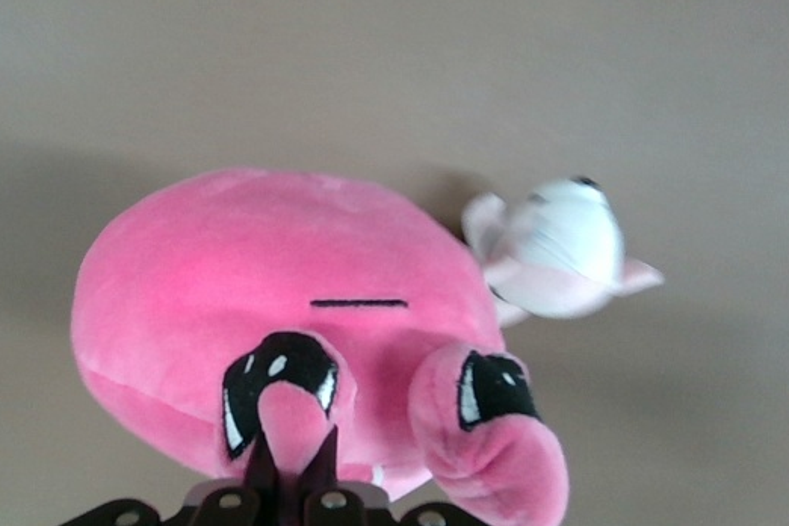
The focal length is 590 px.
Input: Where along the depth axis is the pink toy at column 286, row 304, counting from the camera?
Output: Around 18.8 cm
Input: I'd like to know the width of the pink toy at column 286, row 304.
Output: Around 15.0 cm
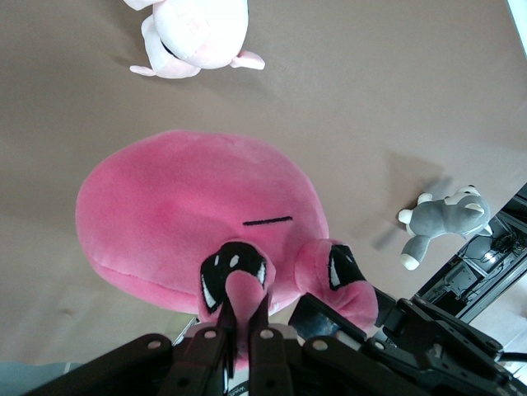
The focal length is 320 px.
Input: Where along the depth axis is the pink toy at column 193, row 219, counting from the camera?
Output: Around 18.9 cm
